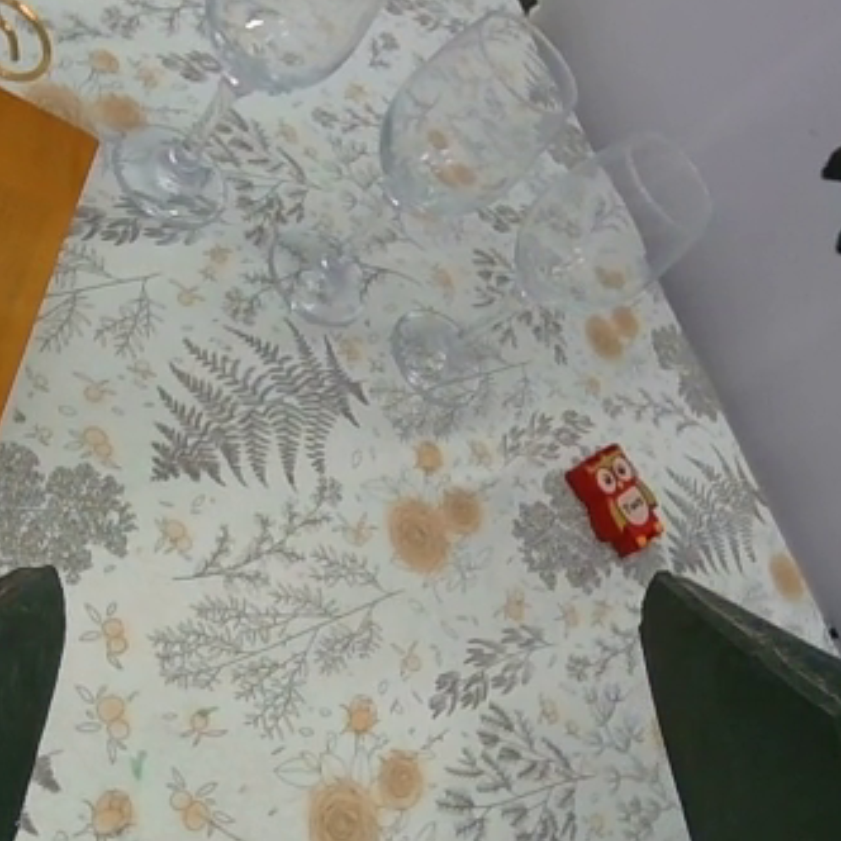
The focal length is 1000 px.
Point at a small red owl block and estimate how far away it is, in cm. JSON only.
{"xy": [621, 505], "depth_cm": 66.9}
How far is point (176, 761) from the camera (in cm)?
44.5
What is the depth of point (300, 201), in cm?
63.6
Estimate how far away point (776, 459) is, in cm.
83.2
